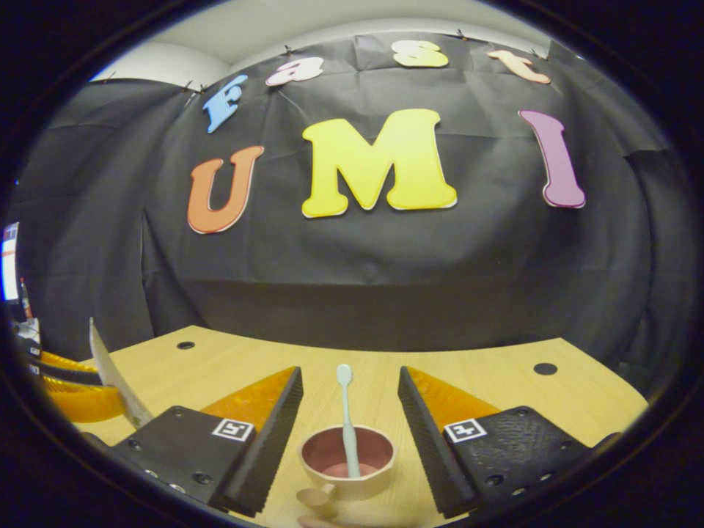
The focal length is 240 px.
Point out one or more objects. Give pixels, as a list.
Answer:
- cup [347, 462]

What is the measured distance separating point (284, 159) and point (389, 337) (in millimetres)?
584

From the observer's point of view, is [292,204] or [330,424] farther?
[292,204]

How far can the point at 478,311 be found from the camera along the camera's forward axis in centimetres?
47.4

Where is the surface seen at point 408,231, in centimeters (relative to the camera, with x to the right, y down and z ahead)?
(11.9, -8.1, 50.0)

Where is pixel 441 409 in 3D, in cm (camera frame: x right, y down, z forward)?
(4.0, 7.0, 8.1)

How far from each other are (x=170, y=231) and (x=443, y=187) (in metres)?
0.818

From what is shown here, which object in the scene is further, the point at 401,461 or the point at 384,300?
the point at 384,300

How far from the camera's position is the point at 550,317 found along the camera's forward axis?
43.1 cm

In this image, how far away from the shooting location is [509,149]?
43.4cm

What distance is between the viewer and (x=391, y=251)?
50.7 centimetres

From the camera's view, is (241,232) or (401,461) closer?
(401,461)

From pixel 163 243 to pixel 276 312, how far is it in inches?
19.72

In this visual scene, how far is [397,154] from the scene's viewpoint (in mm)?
508

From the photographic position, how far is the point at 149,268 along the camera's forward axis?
1.971 feet

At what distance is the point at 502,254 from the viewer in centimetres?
45.6

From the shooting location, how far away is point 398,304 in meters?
0.509

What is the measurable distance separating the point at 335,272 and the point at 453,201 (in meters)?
0.316
